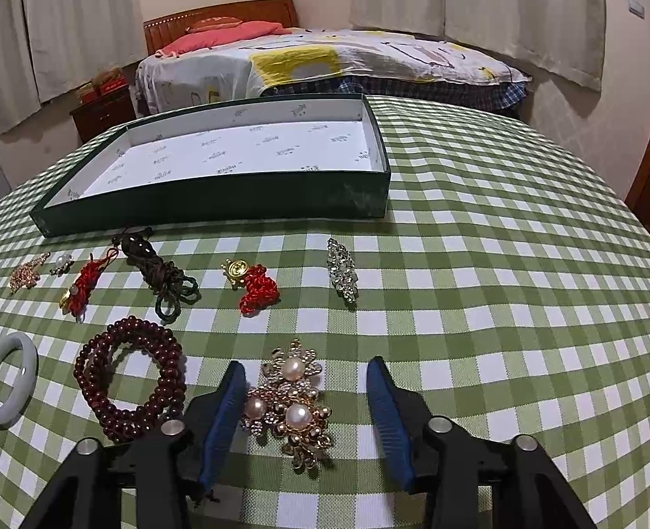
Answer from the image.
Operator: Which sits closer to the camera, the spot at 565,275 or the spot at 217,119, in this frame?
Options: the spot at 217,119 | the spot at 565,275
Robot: the spot at 565,275
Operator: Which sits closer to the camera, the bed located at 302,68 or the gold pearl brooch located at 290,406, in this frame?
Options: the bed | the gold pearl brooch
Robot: the gold pearl brooch
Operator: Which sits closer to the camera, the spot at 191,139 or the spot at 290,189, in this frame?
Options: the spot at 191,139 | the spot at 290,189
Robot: the spot at 290,189
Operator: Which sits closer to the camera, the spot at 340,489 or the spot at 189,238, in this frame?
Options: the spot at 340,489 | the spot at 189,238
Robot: the spot at 340,489
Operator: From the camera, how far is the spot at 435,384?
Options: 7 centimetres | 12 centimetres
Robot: 12 centimetres
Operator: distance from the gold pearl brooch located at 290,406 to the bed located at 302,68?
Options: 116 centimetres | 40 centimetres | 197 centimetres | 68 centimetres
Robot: 68 centimetres
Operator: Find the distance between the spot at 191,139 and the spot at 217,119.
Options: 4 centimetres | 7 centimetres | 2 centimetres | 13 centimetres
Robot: 4 centimetres
